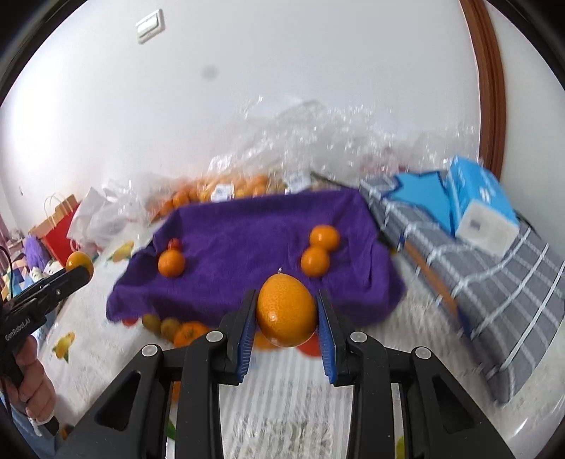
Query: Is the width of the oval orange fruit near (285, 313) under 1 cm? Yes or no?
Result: No
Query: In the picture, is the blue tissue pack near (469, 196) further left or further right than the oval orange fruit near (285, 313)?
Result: right
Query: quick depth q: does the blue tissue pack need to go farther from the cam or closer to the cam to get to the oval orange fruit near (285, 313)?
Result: closer
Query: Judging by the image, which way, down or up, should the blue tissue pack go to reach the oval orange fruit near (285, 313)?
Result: down
